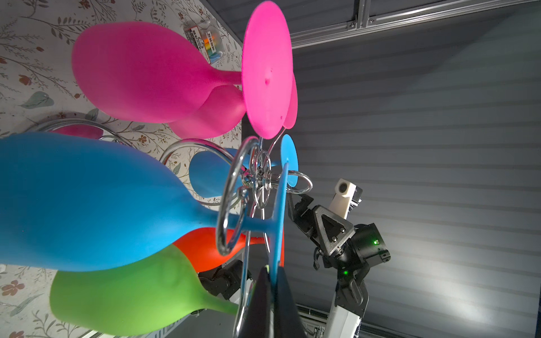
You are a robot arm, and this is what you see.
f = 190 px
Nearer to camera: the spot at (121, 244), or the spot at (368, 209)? the spot at (121, 244)
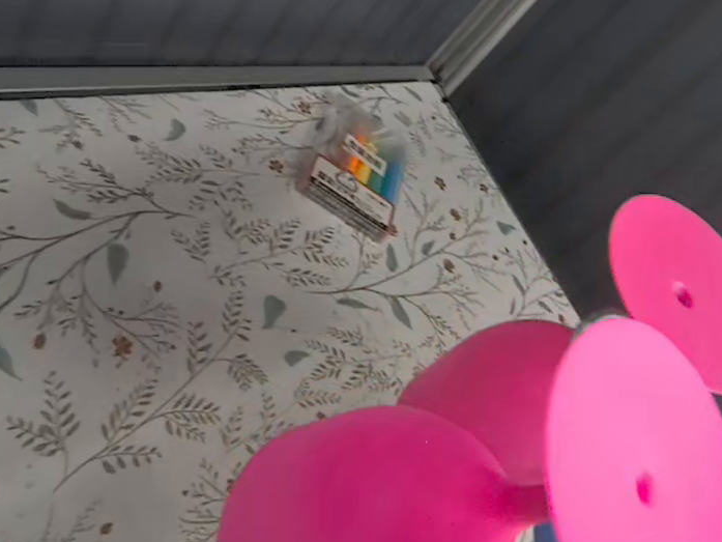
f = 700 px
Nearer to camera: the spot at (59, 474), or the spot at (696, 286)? the spot at (696, 286)
